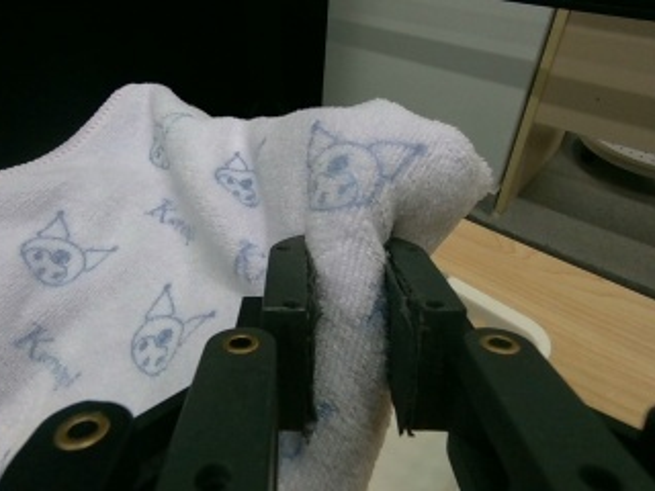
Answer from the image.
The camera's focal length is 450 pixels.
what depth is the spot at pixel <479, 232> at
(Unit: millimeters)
Estimated at 442mm.
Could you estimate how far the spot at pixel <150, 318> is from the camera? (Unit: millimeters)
About 113mm from the camera.
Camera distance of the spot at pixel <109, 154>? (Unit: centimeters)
The camera is 16.4cm from the spot at pixel <109, 154>.
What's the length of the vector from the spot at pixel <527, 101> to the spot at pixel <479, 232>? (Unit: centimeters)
Roughly 98.4cm.
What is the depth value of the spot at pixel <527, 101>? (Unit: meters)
Roughly 1.253m.
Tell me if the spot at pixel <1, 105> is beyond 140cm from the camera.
no
